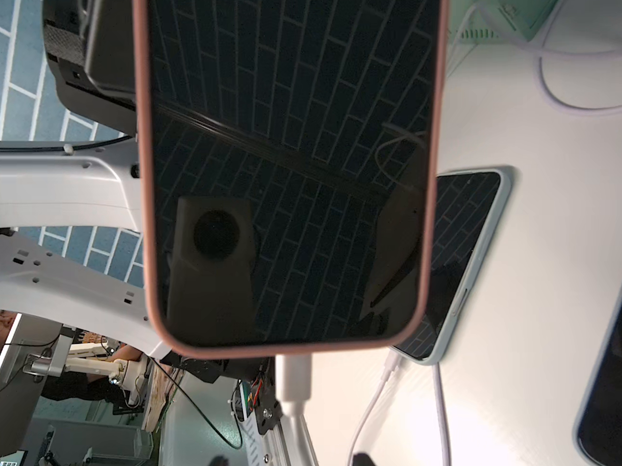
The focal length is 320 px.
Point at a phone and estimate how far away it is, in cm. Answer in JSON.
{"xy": [474, 193], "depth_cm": 25.2}
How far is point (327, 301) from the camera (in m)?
0.084
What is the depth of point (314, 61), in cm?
7.4
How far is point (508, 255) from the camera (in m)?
0.226
